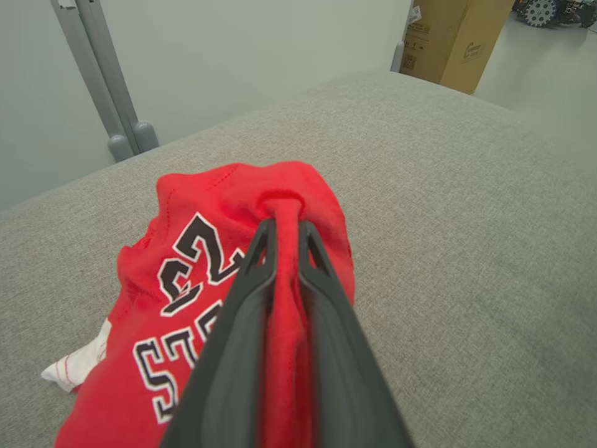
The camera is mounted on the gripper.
Query: what is distance of the cardboard box seen at x=454, y=37 to the camera
Result: Its depth is about 0.937 metres.
Query: The surface at x=342, y=88 closer than the surface at x=411, y=271? Write 1 for yes and 0 for no.
Result: 0
Query: The surface at x=468, y=81 vs the surface at x=562, y=395: is the first one farther from the camera? Write 1 for yes and 0 for no.
Result: 1
Query: Judging by depth only, is the surface at x=377, y=295 nearer to the viewer than the surface at x=528, y=206? Write 1 for yes and 0 for no.
Result: 1
Query: Is distance camera to the surface at x=166, y=198 smaller than 0.18 metres? Write 1 for yes and 0 for no.
Result: 1
Query: Could you work out the distance between the cardboard box seen at x=454, y=37 and the surface at x=468, y=81?
Result: They're about 0.288 metres apart.
